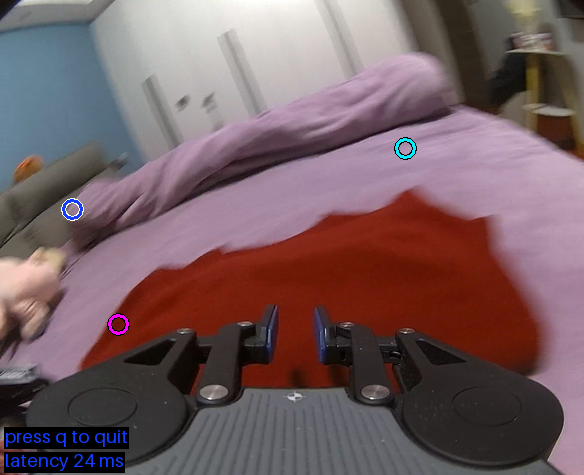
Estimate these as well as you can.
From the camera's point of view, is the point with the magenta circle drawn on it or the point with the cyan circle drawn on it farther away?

point with the cyan circle drawn on it

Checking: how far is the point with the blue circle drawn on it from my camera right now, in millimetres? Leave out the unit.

934

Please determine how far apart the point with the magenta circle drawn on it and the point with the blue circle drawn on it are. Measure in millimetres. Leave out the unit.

970

